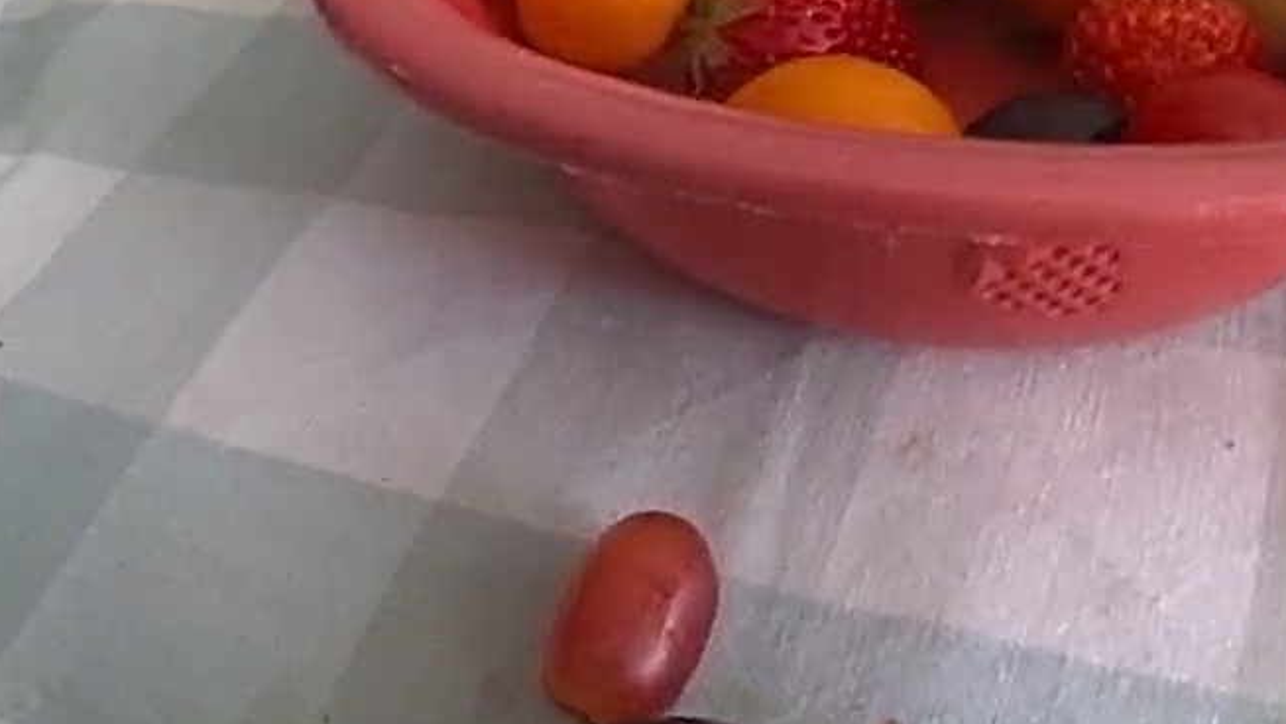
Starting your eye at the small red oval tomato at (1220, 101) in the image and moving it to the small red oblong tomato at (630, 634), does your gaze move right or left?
Left
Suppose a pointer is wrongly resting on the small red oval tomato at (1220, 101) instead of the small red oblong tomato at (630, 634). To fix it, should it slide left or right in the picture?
Left
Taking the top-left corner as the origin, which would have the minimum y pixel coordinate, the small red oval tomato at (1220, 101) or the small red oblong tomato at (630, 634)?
The small red oval tomato
